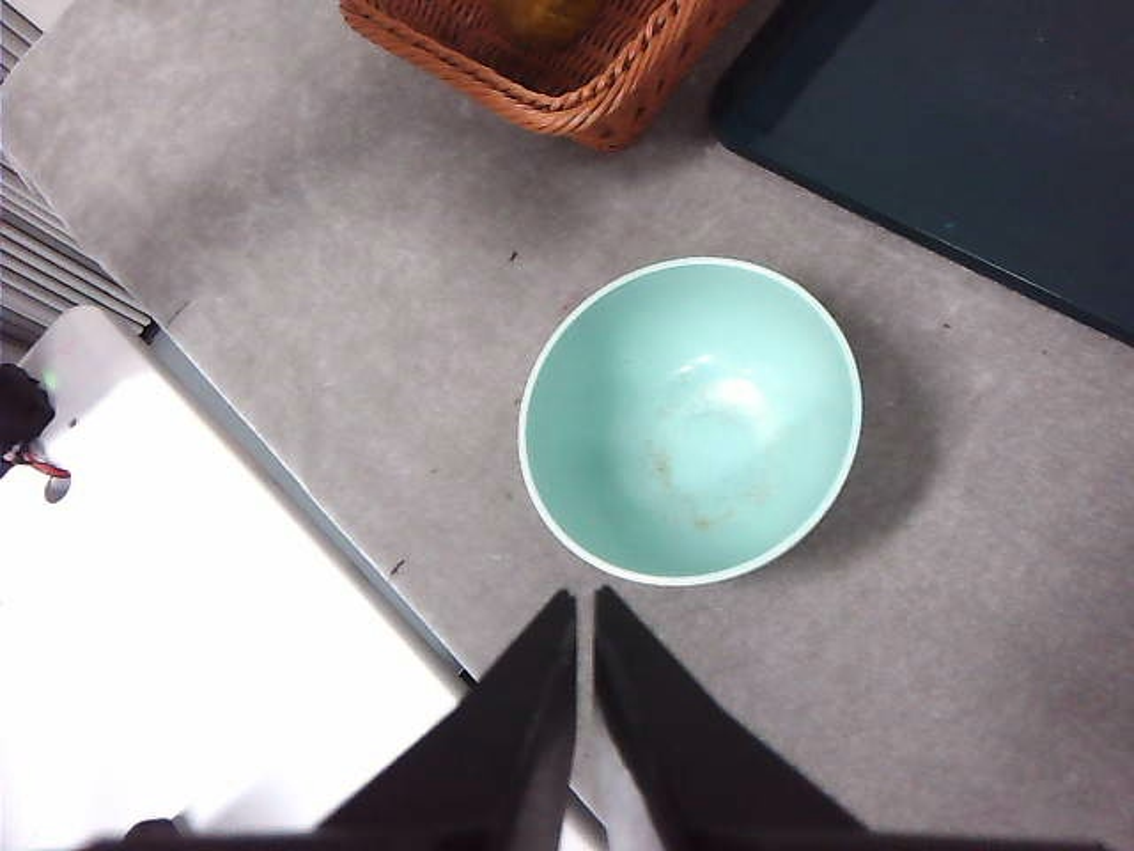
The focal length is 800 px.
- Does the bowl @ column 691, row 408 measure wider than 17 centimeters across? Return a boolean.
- False
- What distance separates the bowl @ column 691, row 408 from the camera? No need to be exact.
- Approx. 33 centimeters.
